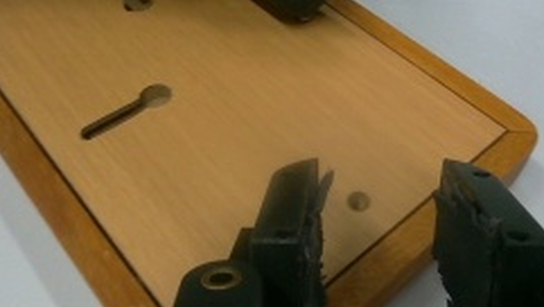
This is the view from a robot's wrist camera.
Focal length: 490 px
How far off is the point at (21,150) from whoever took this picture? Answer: Approx. 0.140 m
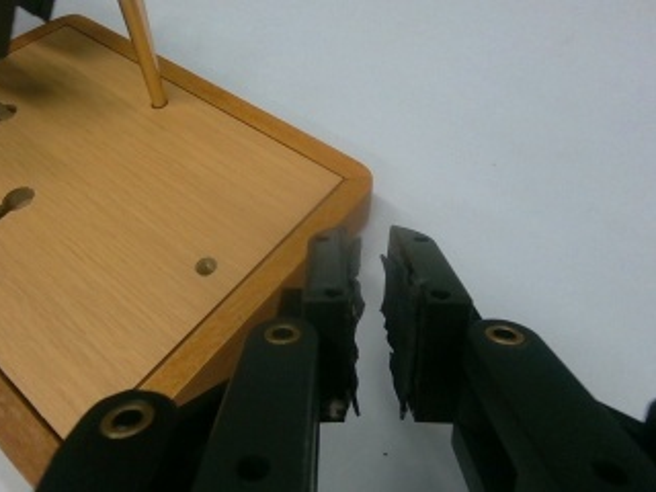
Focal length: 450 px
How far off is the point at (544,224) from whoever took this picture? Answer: Approx. 0.159 m
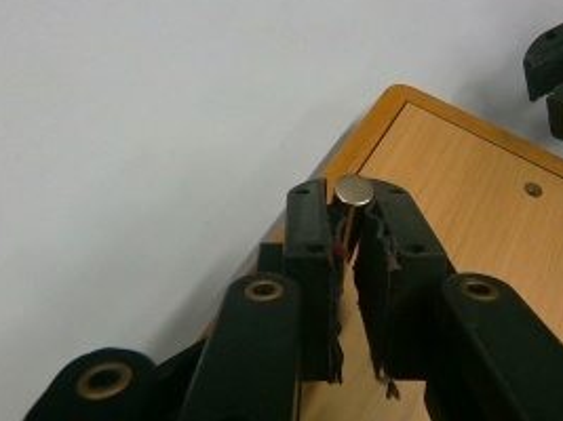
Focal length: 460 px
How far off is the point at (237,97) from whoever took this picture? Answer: Approx. 0.188 m
